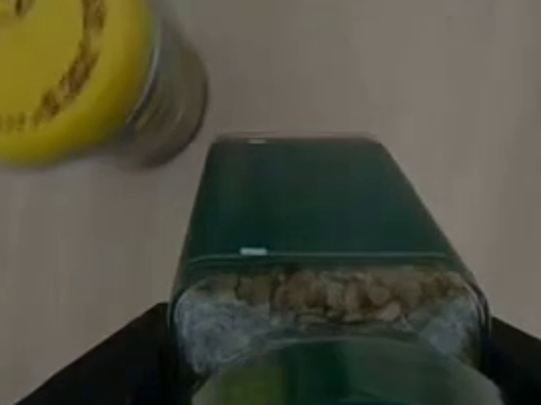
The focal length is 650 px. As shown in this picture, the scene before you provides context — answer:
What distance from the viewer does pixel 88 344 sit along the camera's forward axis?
0.704 feet

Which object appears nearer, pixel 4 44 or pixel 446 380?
pixel 446 380

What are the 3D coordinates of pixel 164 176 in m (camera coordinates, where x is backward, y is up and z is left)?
(-0.211, 0.008, 0.035)

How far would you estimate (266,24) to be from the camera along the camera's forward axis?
14.04 inches

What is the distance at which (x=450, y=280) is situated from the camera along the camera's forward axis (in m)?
0.087

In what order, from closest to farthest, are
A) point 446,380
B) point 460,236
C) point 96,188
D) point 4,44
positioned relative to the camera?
point 446,380, point 4,44, point 96,188, point 460,236

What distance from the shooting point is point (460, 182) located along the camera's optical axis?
1.183ft

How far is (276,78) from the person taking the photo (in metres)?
0.358

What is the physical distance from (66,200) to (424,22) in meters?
0.230

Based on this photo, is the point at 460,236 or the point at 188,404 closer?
the point at 188,404

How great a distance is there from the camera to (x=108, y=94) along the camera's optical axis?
108 mm

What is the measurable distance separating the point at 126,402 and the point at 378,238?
0.044 meters

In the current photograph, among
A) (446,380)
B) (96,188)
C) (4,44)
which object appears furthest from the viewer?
(96,188)

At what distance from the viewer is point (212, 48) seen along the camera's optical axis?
357 millimetres

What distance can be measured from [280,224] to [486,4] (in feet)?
0.987

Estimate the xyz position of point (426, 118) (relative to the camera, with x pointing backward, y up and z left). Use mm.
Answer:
(-359, 46, -85)

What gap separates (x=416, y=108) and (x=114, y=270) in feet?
0.688

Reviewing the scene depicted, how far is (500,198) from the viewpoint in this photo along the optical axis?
1.184 feet

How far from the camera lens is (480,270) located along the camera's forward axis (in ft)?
1.191

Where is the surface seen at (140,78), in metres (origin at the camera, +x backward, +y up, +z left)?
(-0.112, 0.021, 0.022)

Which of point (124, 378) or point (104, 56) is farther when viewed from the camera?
point (104, 56)
